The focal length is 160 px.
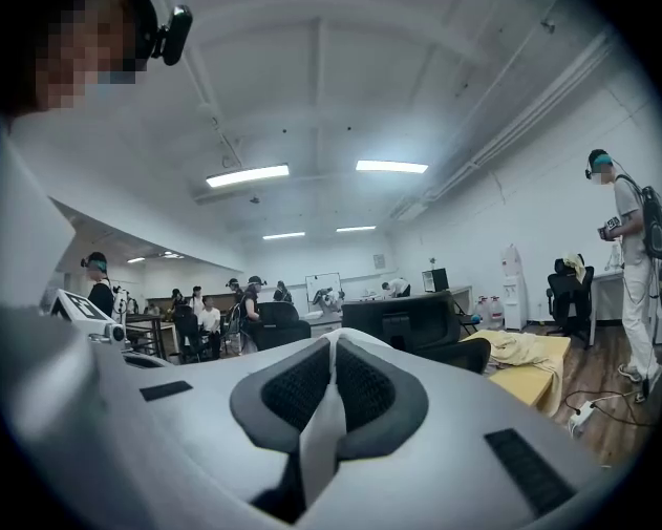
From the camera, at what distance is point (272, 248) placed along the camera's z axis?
18.294 ft

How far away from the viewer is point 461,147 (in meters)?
2.125

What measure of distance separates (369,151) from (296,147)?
1.483 meters

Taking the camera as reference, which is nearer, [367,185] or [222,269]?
[367,185]

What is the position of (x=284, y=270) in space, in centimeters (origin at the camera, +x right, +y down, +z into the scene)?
(-164.5, 18.8, 552.7)

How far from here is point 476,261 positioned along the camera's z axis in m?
2.628

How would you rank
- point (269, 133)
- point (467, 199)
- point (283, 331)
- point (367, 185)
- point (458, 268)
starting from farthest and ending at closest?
point (367, 185) > point (458, 268) > point (467, 199) > point (269, 133) > point (283, 331)

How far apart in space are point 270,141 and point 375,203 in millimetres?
3407

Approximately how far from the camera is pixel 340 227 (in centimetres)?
526.7

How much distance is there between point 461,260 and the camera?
3.059m

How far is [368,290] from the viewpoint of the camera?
5.548m

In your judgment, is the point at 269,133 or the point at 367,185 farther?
the point at 367,185

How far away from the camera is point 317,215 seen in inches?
197.74

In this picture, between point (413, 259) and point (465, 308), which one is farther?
point (413, 259)

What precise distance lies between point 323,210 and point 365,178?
1.701m

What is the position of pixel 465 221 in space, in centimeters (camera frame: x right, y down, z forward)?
(294.2, -94.2, 278.5)

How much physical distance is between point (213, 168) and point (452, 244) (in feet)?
18.379

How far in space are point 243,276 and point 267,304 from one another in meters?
4.975

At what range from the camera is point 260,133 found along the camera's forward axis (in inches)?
83.28

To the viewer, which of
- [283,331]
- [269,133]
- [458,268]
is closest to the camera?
[283,331]

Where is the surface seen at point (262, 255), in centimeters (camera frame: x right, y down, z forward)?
(-247.8, -34.0, 550.4)

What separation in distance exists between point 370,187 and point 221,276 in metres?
5.351

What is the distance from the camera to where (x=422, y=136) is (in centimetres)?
235.7
